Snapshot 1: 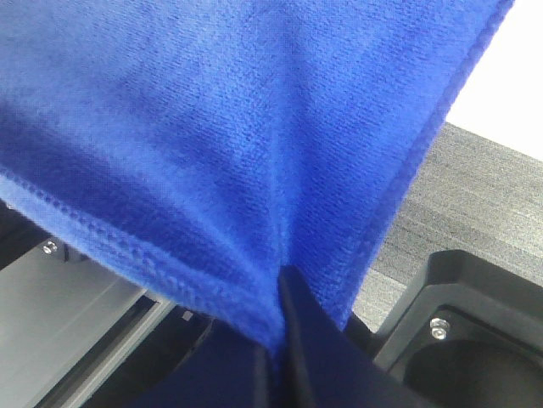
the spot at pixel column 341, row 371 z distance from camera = 7.0 cm
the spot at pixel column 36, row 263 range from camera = 35.8 cm
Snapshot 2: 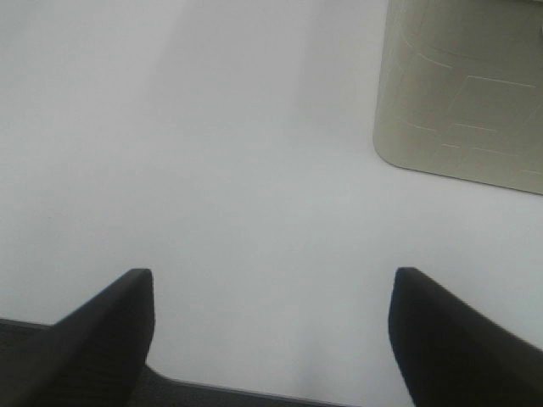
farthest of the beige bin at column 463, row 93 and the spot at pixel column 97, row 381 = the beige bin at column 463, row 93
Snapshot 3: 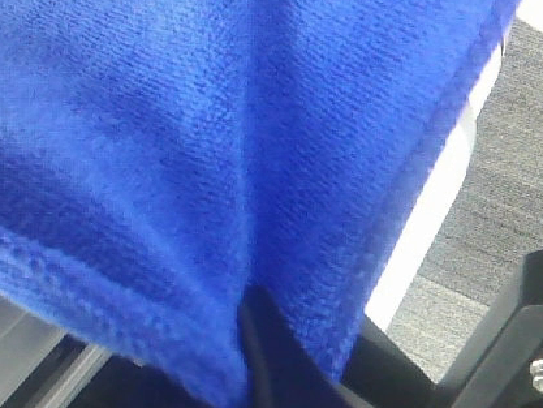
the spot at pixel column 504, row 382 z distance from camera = 20.4 cm
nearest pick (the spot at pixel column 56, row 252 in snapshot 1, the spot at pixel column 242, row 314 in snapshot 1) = the spot at pixel column 242, row 314 in snapshot 1
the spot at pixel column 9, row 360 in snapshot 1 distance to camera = 32.9 cm
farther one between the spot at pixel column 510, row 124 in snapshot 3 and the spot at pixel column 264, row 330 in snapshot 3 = the spot at pixel column 510, row 124 in snapshot 3
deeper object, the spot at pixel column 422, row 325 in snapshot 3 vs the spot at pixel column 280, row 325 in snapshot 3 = the spot at pixel column 422, row 325 in snapshot 3
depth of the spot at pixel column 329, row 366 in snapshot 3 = 11.7 cm
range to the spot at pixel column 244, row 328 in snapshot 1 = 8.4 cm
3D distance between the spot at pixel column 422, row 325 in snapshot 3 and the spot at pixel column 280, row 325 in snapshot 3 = 99.5 cm
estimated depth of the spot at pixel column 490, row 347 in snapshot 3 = 19.6 cm
